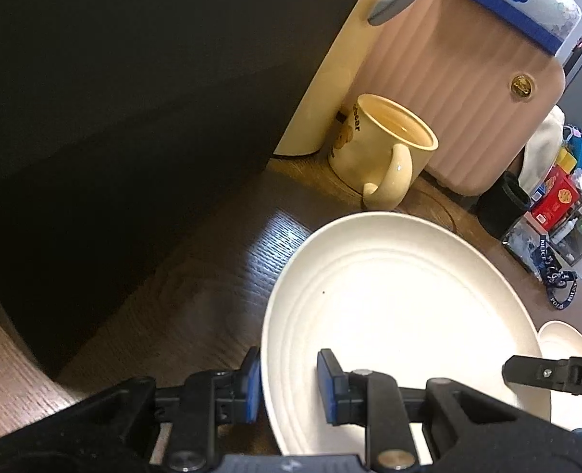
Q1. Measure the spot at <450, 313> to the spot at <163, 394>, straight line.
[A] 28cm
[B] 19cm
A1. [B] 19cm

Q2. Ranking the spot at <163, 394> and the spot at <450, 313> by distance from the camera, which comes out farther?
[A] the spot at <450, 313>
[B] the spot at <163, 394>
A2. [A] the spot at <450, 313>

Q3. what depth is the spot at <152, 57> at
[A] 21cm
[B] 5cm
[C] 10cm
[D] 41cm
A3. [C] 10cm

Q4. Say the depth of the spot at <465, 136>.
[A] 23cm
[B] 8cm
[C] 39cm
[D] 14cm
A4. [C] 39cm

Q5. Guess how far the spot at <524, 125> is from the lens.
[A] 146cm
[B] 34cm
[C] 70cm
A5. [B] 34cm

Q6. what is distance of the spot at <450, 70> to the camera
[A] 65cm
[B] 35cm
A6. [B] 35cm

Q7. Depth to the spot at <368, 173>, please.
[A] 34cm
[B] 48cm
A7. [A] 34cm

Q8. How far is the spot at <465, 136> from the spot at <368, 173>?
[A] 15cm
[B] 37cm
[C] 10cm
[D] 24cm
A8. [A] 15cm

